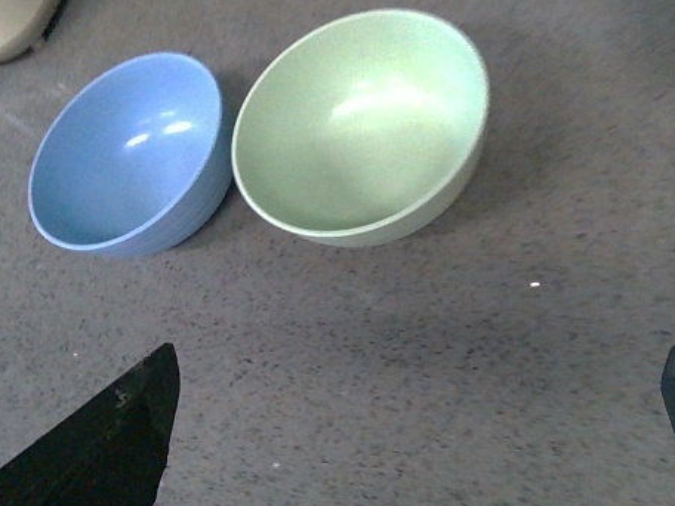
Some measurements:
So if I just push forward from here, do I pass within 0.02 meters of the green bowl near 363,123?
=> No
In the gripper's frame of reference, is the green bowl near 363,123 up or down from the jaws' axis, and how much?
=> Down: 0.049 meters
